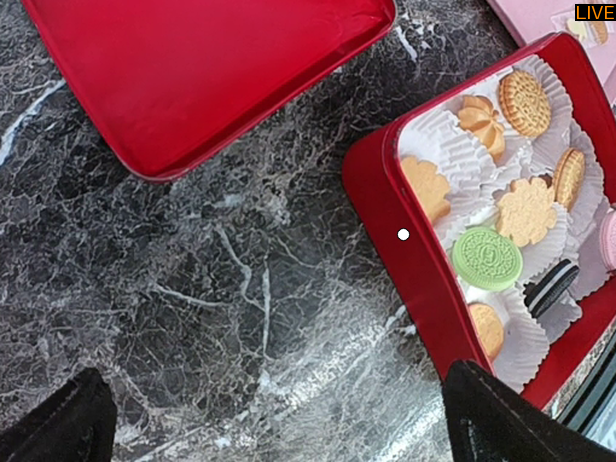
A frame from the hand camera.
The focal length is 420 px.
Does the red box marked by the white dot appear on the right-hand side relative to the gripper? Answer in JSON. {"answer": true}
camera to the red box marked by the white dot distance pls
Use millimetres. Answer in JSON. {"answer_mm": 185}
